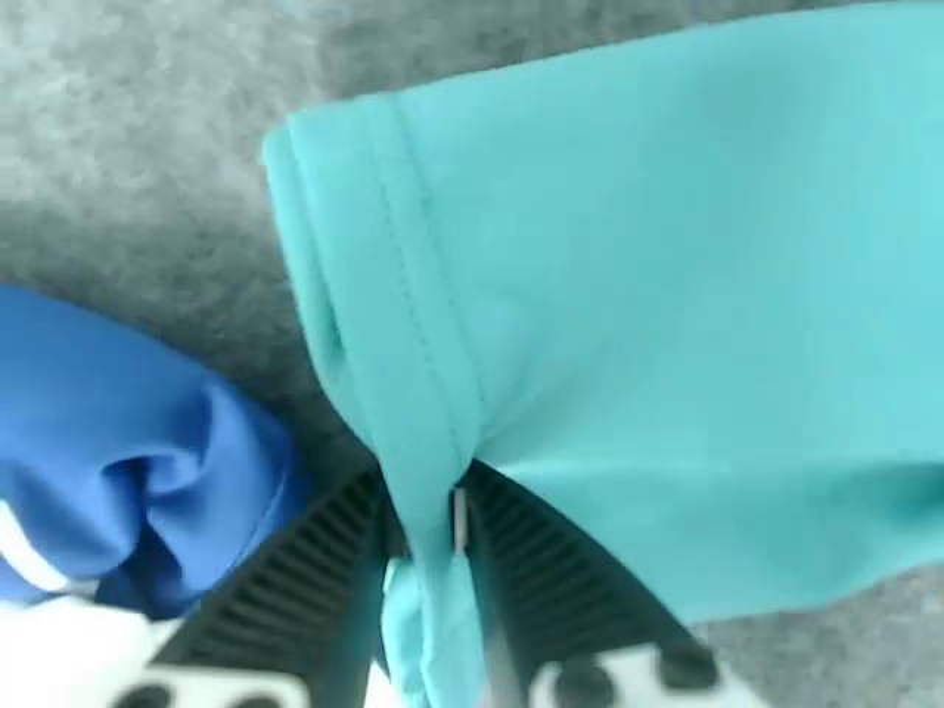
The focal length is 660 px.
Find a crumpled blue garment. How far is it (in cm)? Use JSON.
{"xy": [134, 472], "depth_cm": 12.3}
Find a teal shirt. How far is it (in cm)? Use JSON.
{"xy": [664, 295], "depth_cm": 13.8}
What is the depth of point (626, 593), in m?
0.091
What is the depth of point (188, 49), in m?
0.140
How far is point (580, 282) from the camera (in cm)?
13.6
